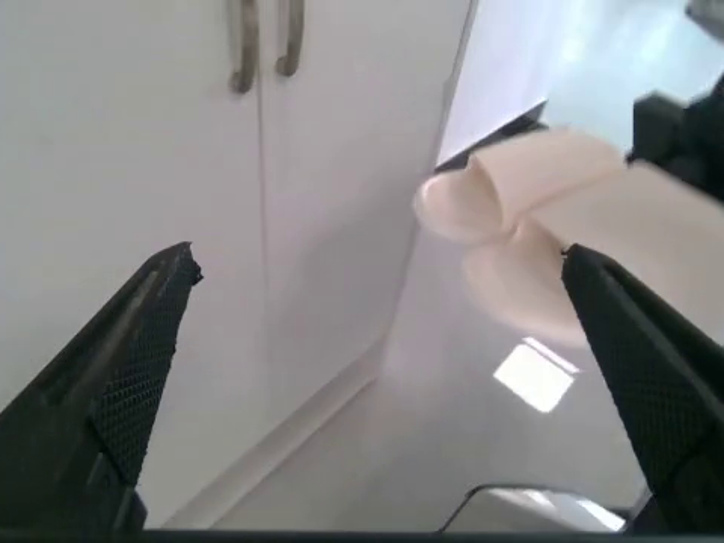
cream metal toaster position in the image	No cream metal toaster visible
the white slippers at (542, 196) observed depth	225 mm
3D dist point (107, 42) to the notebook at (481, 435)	Not in the image
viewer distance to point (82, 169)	243 mm
